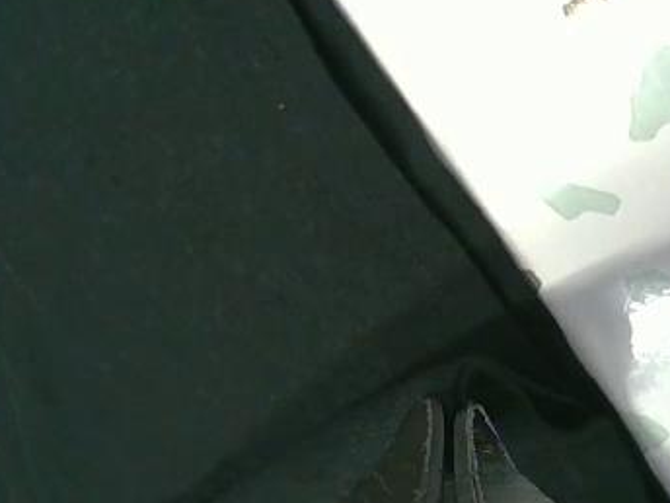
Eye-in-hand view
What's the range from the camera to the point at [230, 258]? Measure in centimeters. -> Somewhere near 23.0 cm.
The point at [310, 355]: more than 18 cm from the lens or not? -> Yes.
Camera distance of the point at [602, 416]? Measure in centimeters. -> Close to 16.7 cm.
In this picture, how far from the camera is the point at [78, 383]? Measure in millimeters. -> Looks like 333 mm.
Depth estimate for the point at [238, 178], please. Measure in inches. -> 8.4 in, roughly.
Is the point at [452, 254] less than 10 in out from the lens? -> Yes.
